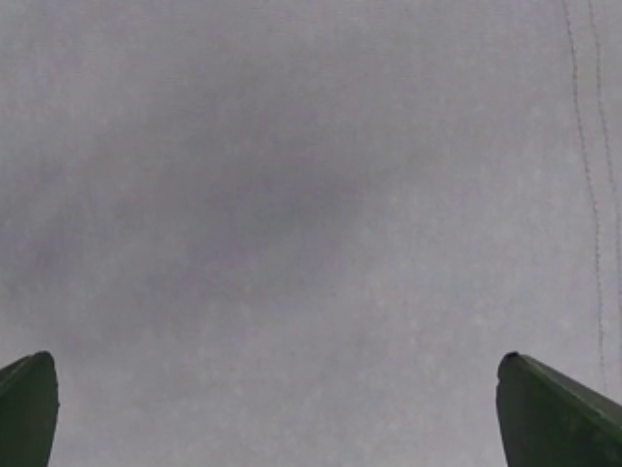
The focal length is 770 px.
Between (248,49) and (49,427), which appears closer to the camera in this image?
(49,427)

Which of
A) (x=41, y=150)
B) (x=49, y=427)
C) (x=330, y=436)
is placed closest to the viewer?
(x=49, y=427)

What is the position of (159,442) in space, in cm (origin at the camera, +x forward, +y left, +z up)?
(20.5, 4.2, -5.8)

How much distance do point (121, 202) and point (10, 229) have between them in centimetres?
2.7

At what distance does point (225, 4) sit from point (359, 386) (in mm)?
109

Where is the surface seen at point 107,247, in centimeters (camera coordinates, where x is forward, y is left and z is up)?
(18.6, 5.0, -0.3)

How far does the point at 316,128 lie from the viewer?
0.191 metres

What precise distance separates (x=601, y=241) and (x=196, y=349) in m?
0.119

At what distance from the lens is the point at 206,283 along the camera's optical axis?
19.5 centimetres

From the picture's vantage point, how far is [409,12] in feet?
0.618

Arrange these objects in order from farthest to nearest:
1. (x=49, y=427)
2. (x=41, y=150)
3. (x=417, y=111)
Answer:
(x=417, y=111) → (x=41, y=150) → (x=49, y=427)

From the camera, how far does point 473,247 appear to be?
212 mm

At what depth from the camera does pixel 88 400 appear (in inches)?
7.73

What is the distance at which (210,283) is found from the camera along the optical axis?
0.642ft

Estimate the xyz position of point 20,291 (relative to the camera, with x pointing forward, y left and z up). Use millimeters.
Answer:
(184, 71, -14)

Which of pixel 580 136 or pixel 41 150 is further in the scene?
pixel 580 136

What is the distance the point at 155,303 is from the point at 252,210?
34 millimetres

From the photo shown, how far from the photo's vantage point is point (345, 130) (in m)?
0.193

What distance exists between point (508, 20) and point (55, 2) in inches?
4.28

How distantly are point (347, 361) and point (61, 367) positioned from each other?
0.077 metres

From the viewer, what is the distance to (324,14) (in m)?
0.183

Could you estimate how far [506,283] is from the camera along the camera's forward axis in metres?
0.218

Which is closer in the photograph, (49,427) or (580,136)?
(49,427)
